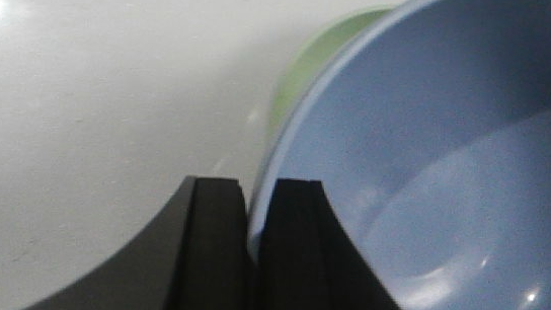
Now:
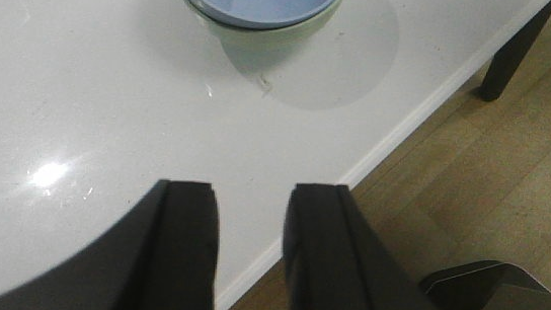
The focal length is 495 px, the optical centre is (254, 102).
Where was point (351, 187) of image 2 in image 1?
out of view
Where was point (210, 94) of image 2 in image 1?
hidden
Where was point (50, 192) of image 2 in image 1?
out of view
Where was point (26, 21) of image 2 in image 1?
[14, 87]
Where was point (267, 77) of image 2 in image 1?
hidden
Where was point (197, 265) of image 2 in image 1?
on the gripper
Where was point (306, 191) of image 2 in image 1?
on the gripper
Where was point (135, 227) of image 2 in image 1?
on the gripper
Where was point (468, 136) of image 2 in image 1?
hidden
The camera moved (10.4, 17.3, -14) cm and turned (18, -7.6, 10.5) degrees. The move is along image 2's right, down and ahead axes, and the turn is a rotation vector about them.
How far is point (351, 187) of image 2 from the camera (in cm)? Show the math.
Match in image 1: out of view, so can't triangulate
Depth by eye: about 34.3 cm
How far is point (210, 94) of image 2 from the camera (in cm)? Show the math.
Match in image 1: hidden, so can't triangulate
Depth by eye: about 38.3 cm
